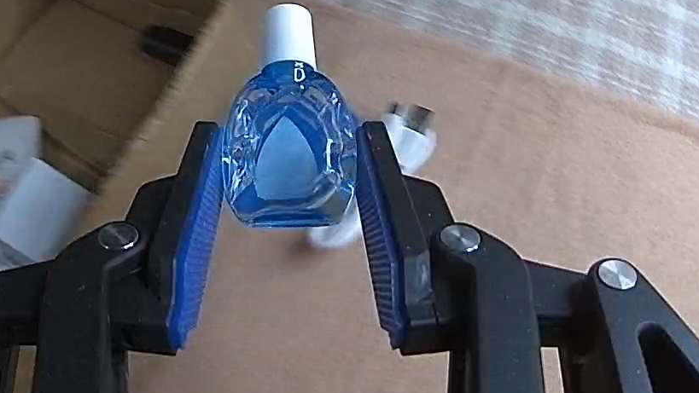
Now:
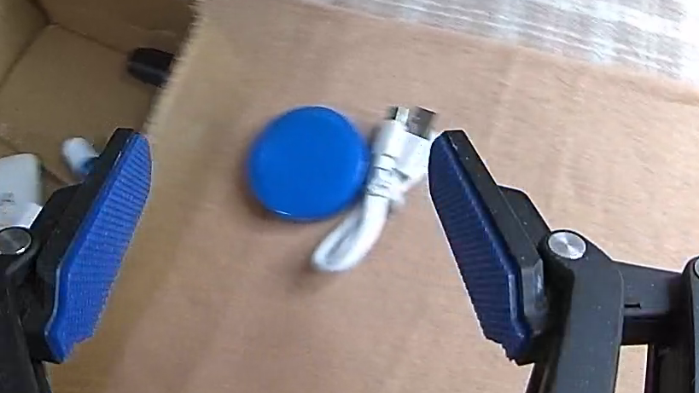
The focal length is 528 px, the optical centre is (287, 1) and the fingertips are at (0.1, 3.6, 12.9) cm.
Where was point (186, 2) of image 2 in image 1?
out of view
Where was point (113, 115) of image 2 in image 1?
[121, 87]
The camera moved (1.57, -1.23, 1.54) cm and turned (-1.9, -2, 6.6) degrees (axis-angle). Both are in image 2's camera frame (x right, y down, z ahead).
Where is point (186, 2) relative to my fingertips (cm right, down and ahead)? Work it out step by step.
In image 1: out of view, so can't triangulate
Depth ≈ 20.8 cm
Right of the camera = (x - centre x) · depth / focal length = (186 - 287) · 20.8 / 528 = -4.0 cm
Down from the camera = (y - centre y) · depth / focal length = (2 - 1) · 20.8 / 528 = 0.0 cm
Offset = (right, down, depth) - fingertips = (-4.0, 0.0, 20.8) - (0.1, 3.6, 12.9) = (-4.1, -3.6, 7.9) cm
If I closed now, would that point be between the fingertips? no
